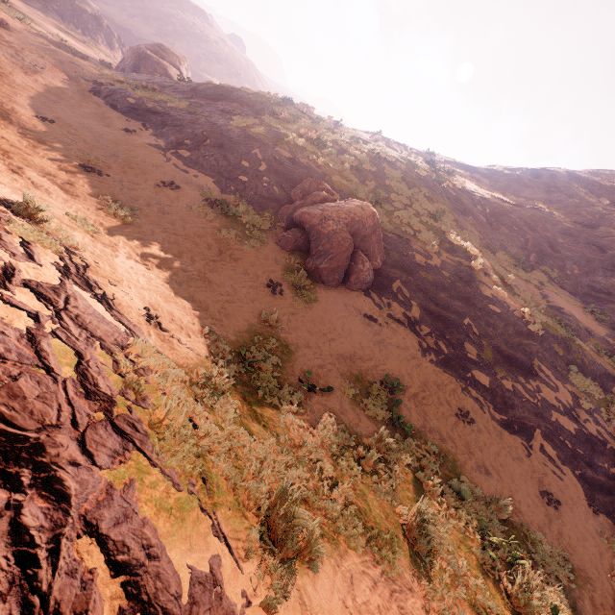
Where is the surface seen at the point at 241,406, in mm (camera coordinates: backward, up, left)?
(-4863, -1573, 1041)

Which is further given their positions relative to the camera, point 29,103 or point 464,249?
point 464,249

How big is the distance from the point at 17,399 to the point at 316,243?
957cm

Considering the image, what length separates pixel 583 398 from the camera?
11.2 metres

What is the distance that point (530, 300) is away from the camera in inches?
602

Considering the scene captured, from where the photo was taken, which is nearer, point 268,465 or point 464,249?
point 268,465

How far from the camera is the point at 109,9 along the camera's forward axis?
66.5 m

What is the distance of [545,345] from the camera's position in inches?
489

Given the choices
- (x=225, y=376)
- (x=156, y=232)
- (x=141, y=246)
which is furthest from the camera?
(x=156, y=232)

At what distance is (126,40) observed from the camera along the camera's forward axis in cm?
6212

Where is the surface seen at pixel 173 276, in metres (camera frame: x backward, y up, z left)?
(-7.30, 0.74, 3.18)

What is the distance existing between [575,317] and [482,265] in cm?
559

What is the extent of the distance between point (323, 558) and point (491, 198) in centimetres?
2805

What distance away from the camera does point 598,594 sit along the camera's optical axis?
253 inches

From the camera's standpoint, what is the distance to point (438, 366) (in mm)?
10352

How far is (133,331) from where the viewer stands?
173 inches

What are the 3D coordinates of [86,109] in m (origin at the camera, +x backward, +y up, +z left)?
(-14.47, 9.34, 10.38)

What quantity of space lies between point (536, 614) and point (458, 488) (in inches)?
78.0

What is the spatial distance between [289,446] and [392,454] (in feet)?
8.61

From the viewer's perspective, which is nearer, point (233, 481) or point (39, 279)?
point (233, 481)

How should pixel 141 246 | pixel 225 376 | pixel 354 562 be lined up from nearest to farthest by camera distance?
pixel 354 562
pixel 225 376
pixel 141 246

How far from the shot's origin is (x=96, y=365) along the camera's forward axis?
3.15 m

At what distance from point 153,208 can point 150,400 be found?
8389 mm
